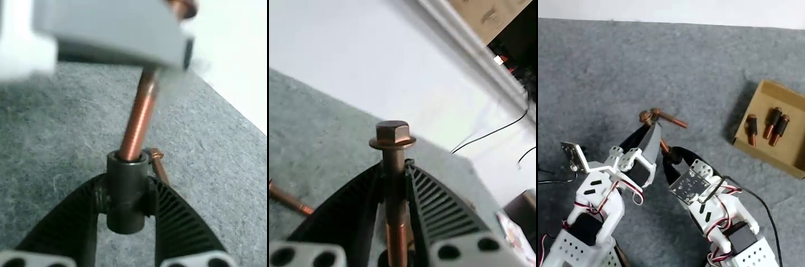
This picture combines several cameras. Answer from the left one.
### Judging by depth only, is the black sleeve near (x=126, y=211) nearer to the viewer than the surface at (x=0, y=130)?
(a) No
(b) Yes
(b)

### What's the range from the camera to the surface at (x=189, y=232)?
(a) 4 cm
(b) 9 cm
(b)

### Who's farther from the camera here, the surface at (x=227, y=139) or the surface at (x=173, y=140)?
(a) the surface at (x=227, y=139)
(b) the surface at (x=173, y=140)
(a)

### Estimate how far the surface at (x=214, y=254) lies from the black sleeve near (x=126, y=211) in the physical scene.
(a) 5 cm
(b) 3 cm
(a)

